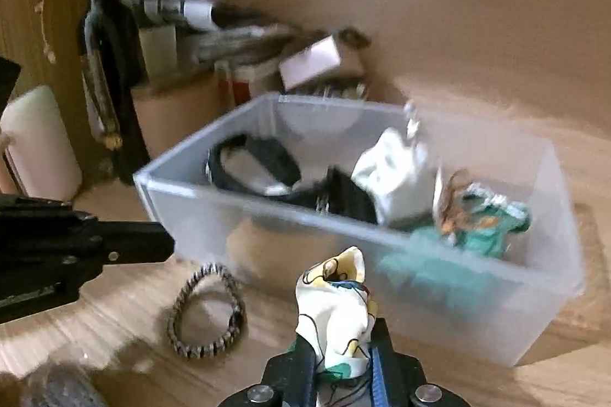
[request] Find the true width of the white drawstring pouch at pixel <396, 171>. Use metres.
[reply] Close to 0.039 m.
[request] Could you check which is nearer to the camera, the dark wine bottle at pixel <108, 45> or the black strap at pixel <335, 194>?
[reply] It's the black strap.
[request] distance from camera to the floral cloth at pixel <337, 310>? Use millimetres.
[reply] Depth: 104 mm.
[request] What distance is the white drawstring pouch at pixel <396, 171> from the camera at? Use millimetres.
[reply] 183 mm, roughly.
